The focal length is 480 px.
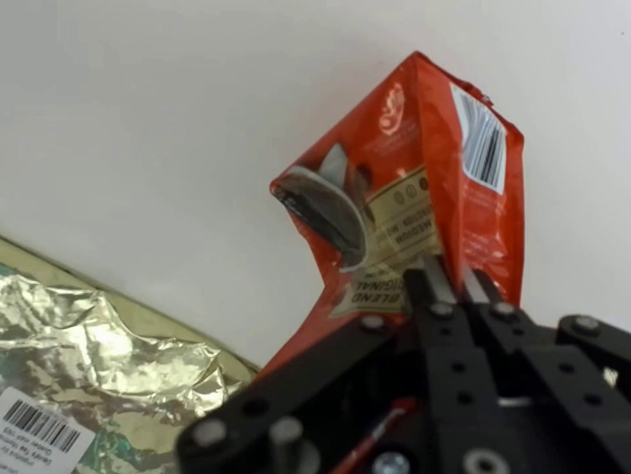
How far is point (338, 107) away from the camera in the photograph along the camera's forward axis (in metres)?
0.229

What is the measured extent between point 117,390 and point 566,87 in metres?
0.318

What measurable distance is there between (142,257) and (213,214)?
6.5 centimetres

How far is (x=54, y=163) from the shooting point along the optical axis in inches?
11.07

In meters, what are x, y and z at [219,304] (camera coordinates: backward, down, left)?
(-0.330, 0.045, 0.064)

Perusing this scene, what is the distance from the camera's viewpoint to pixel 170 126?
25.3cm

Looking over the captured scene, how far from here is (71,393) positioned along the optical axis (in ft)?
1.045

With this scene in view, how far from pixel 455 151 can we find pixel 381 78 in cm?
8.8

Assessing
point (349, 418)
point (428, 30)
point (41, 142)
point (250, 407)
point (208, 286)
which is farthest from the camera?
point (208, 286)

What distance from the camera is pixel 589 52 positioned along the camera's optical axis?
19.3 centimetres

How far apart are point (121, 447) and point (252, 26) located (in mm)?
271

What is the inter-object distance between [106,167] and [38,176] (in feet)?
0.146

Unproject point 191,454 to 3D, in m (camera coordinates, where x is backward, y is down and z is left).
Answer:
(-0.082, 0.036, 0.020)

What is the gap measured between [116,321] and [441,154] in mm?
274

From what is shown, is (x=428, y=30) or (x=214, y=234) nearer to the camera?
(x=428, y=30)

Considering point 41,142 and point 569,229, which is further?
point 41,142

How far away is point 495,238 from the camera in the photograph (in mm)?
153

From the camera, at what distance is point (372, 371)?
11.7cm

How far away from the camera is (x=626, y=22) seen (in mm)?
184

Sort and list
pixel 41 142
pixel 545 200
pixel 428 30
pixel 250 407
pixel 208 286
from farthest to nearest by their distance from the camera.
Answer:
pixel 208 286 → pixel 41 142 → pixel 545 200 → pixel 428 30 → pixel 250 407

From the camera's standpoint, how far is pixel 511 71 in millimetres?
204

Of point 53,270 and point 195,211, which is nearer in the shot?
point 195,211

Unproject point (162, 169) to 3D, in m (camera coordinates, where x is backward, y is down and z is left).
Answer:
(-0.270, -0.037, 0.083)
